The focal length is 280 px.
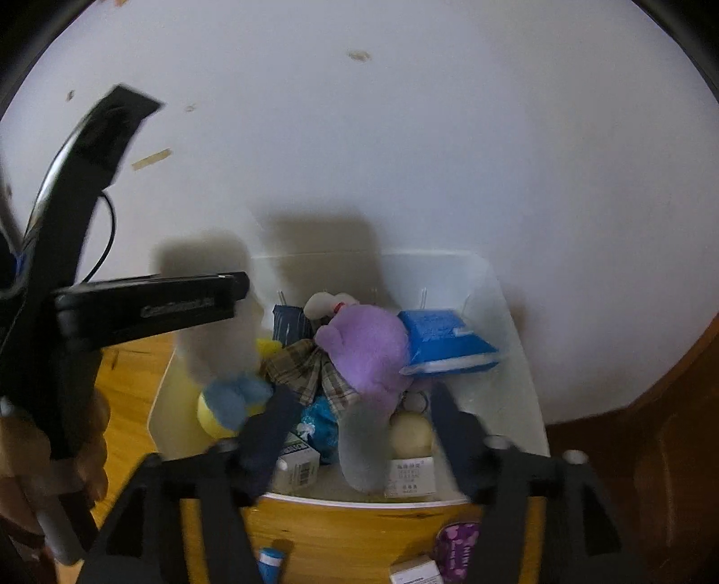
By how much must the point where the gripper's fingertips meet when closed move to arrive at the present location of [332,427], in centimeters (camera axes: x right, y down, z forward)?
(-2.6, 6.0, 8.5)

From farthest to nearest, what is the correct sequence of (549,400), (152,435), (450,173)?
1. (549,400)
2. (450,173)
3. (152,435)

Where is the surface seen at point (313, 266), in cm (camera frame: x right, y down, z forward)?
(-5.6, -4.9, 30.8)

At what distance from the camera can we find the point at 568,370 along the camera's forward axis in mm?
470

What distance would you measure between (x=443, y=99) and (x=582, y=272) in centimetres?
28.5

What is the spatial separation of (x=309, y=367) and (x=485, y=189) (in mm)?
236

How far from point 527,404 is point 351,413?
142mm

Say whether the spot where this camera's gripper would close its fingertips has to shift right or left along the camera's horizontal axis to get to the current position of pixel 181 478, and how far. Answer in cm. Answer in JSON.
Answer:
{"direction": "left", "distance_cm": 5.4}

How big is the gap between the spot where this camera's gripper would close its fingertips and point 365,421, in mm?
85

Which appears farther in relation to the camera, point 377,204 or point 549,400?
point 549,400

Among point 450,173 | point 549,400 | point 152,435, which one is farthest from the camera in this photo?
point 549,400

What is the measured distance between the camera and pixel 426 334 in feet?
0.714

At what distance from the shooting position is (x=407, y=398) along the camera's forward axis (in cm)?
23.6

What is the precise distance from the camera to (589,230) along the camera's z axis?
0.792 ft

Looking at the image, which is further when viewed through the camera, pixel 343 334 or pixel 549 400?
pixel 549 400

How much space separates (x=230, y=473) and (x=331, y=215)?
251mm

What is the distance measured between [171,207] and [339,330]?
254 millimetres

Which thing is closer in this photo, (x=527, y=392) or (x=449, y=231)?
(x=527, y=392)

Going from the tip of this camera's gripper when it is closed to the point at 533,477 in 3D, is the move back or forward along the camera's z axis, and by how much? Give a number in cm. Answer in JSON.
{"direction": "back", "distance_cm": 7.2}

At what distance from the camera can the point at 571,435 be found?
742mm

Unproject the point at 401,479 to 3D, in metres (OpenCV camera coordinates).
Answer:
(0.029, 0.127, 0.180)

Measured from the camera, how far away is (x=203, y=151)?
0.694ft

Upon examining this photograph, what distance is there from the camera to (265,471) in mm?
70

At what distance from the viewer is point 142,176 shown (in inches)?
8.75

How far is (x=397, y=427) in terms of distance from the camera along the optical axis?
0.212 metres

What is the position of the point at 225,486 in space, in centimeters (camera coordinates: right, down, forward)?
(-3.7, 4.7, 5.7)

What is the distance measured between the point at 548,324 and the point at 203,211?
505mm
